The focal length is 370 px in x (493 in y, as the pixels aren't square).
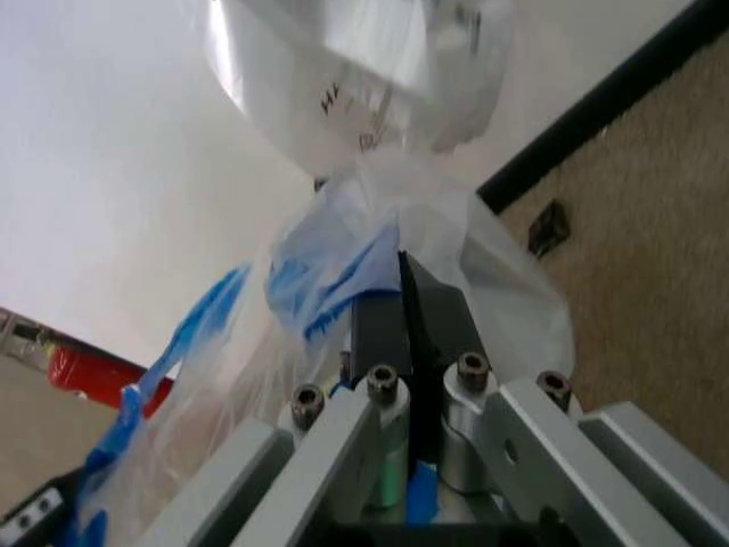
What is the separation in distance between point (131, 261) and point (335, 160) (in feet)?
1.40

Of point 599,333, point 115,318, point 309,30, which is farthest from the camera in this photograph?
point 115,318

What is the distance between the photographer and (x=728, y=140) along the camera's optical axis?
1.243ft

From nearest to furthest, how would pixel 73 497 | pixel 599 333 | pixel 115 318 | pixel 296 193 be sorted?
pixel 73 497 → pixel 599 333 → pixel 296 193 → pixel 115 318

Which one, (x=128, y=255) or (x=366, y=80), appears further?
(x=128, y=255)

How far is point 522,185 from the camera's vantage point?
526mm

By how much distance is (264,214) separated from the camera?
22.02 inches

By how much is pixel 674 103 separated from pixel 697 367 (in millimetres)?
236

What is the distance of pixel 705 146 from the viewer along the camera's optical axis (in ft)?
1.28

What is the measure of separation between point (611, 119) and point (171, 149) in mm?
569

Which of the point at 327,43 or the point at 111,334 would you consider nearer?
the point at 327,43

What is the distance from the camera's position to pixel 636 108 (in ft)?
1.48

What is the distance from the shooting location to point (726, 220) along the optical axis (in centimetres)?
35.9

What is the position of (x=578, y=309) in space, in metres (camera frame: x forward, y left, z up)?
(0.437, -0.258, -0.028)

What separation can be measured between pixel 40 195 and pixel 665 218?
0.82m

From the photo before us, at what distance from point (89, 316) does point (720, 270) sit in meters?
0.95

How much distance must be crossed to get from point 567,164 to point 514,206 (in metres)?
0.08

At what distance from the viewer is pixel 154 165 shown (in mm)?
508

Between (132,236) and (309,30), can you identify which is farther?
(132,236)

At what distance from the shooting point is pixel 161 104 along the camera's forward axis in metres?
0.45

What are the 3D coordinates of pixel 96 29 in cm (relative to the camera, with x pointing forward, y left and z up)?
(40.1, 29.2, 20.5)

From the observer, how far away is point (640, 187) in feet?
1.40

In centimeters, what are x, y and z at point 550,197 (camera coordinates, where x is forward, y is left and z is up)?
(50.8, -26.2, 8.3)
